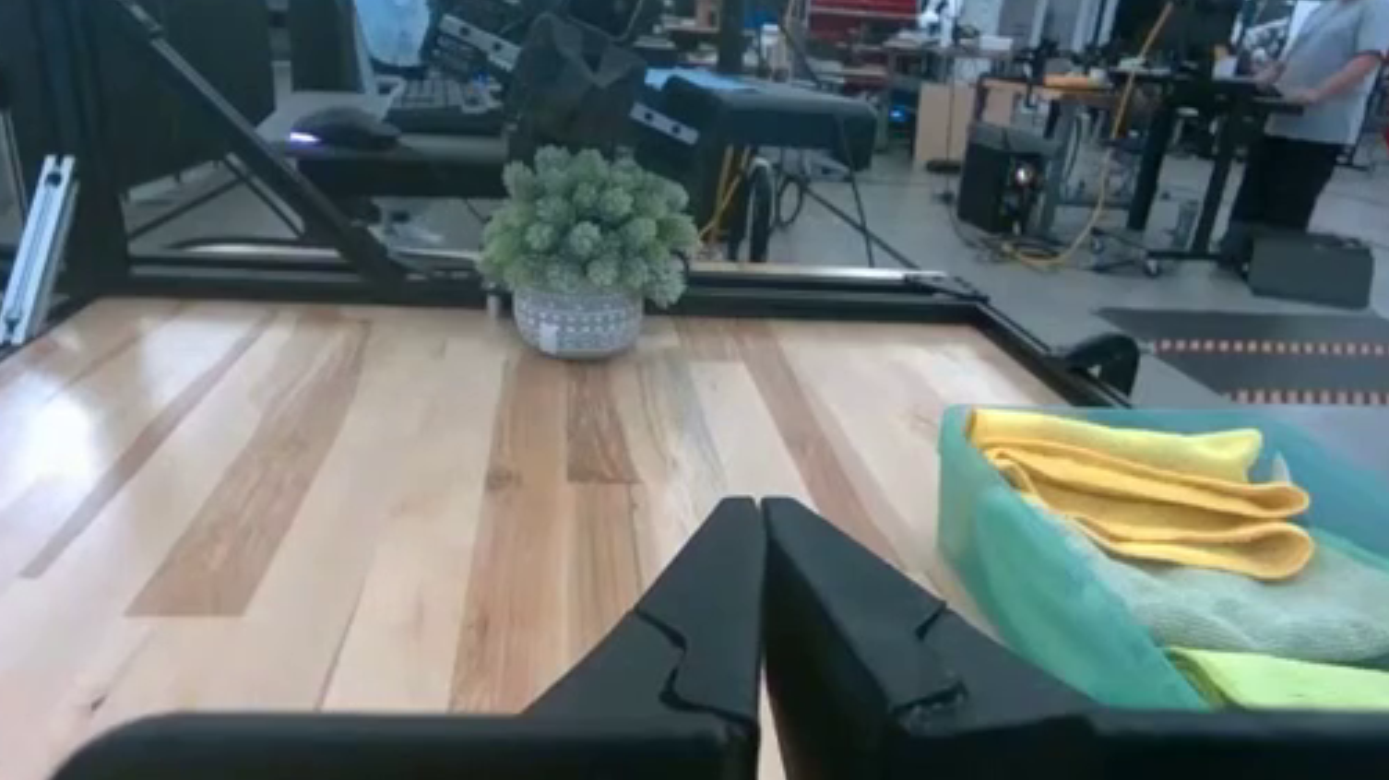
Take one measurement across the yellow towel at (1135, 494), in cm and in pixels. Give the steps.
Real size: about 12.6 cm
Endpoints: (1015, 485), (1304, 508)
Size in pixels = sqrt((1304 - 1015)^2 + (508 - 485)^2) = 290 px
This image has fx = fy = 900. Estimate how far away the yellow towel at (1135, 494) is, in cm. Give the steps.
Distance from the camera = focal length * real size / size in pixels = 900 * 12.6 / 290 = 39.1 cm
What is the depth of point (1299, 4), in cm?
384.7
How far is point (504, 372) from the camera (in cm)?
61.2
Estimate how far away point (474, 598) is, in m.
0.38
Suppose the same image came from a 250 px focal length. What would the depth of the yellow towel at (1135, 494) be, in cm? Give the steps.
Distance from the camera = focal length * real size / size in pixels = 250 * 12.6 / 290 = 10.9 cm
